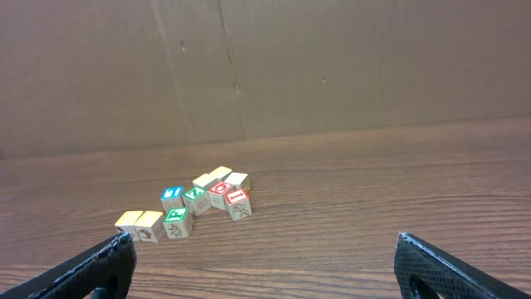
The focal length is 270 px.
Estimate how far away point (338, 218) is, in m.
0.362
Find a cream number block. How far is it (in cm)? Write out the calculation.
Position in the image: (150, 229)
Edge pixels: (149, 211), (149, 241)
Span in pixels = 241 - 211 = 30 px
True span ≈ 4.1 cm
Depth = focal length × true span / span in pixels = 270 × 4.1 / 30 = 36.9 cm
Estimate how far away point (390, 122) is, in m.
0.580
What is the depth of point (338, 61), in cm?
54.3
